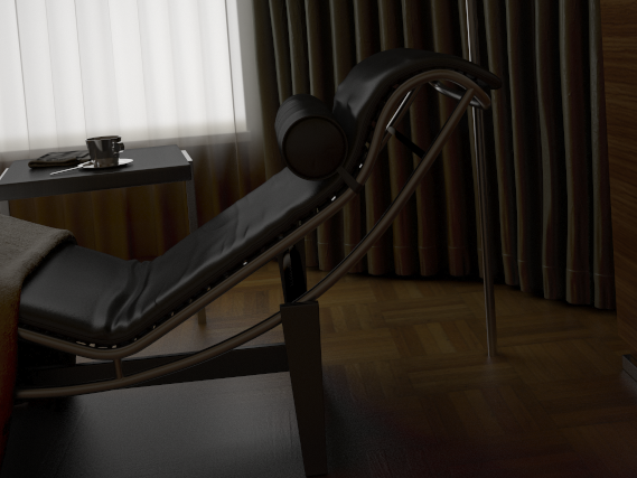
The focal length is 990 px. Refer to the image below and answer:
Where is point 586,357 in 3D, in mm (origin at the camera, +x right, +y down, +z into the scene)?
(665, 292, 2501)

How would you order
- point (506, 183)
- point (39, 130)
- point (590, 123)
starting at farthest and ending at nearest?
point (39, 130) > point (506, 183) > point (590, 123)

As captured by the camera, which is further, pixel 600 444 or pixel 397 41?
pixel 397 41

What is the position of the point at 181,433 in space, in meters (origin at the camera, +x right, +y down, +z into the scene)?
(-0.30, 0.42, 2.27)

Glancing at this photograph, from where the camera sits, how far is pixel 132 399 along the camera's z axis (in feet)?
8.20

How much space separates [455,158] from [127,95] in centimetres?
130

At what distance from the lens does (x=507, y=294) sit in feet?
10.1

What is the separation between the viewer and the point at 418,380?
8.05ft

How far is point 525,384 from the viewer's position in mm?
2366

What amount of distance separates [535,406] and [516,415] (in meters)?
0.06

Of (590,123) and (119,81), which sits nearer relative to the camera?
(590,123)

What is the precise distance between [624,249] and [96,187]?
135cm

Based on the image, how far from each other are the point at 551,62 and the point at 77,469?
164cm

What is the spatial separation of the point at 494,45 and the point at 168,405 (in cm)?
140

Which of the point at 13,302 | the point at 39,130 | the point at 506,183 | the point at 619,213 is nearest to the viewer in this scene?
the point at 13,302

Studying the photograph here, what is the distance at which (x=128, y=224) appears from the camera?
12.3ft

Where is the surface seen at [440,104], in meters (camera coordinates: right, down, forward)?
(0.39, -0.43, 3.13)

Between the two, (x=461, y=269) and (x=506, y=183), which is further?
(x=461, y=269)

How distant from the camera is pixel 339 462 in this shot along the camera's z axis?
2.06 metres

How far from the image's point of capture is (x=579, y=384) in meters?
2.34

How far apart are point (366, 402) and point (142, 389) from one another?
587mm

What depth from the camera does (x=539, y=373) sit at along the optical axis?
243 centimetres

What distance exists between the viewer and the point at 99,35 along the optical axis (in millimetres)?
3598
